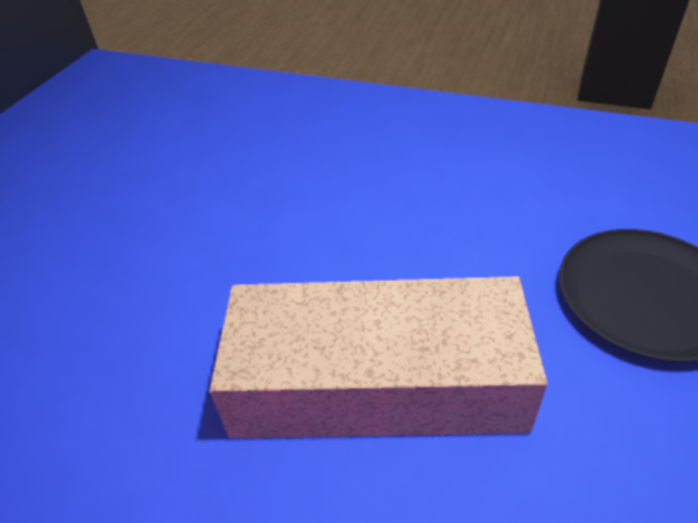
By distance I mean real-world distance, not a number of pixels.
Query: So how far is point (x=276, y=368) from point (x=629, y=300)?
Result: roughly 31.6 centimetres
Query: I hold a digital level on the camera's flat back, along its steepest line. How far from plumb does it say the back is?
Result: roughly 45 degrees
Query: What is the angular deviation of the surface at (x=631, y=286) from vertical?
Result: roughly 90 degrees
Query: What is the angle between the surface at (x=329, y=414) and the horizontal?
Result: roughly 90 degrees
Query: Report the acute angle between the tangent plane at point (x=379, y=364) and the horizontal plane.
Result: roughly 0 degrees
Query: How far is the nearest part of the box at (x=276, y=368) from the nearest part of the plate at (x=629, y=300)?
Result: roughly 5.2 centimetres
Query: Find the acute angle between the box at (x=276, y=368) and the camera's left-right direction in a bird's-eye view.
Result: roughly 1 degree
